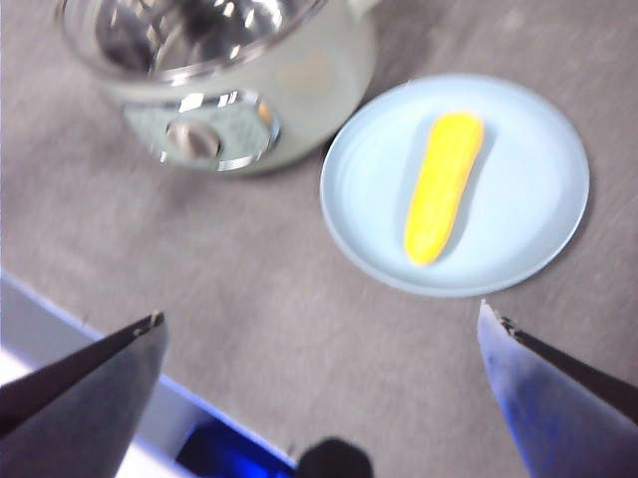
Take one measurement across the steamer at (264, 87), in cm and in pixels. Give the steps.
Physical size: about 21.2 cm
Edges: (102, 87), (366, 87)
Size in pixels = 366 - 102 = 264 px
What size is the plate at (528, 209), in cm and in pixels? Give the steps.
Physical size: about 20.4 cm
Edges: (320, 185), (589, 185)
Size in pixels = 589 - 320 = 269 px
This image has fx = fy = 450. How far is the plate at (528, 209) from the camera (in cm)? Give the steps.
Depth = focal length * physical size / size in pixels = 450 * 20.4 / 269 = 34.1 cm
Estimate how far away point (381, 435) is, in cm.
31.0
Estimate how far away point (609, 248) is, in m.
0.330
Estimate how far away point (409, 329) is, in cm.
33.7
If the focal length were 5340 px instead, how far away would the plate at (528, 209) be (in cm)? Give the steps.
Depth = focal length * physical size / size in pixels = 5340 * 20.4 / 269 = 405.0 cm
